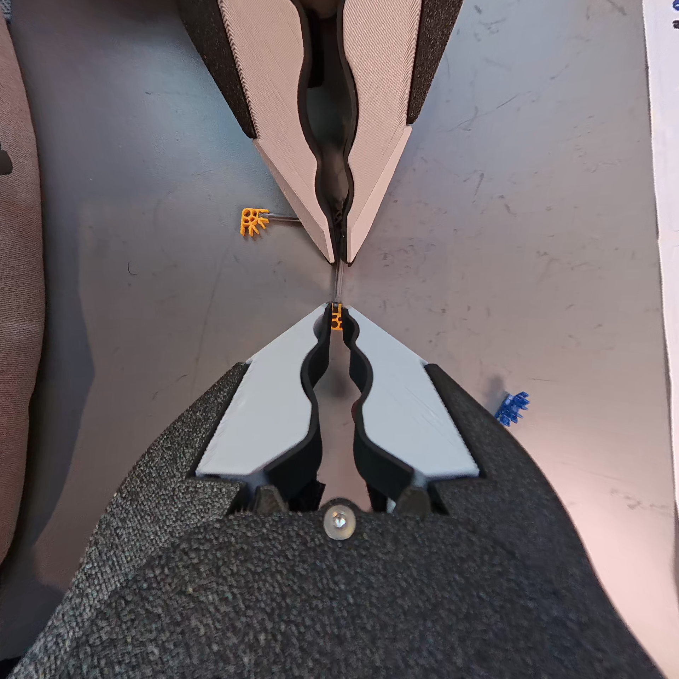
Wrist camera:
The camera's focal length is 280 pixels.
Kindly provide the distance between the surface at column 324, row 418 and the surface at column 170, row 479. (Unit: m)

Somewhere around 0.102 meters.

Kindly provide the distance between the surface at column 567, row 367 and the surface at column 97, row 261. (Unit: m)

Somewhere around 0.269 meters.

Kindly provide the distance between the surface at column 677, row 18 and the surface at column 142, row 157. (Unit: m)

Somewhere around 0.306 meters.

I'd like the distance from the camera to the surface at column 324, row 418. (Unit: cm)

It's 16.0 centimeters away.

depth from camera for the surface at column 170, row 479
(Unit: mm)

62 millimeters or so.

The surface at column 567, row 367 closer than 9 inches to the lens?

Yes

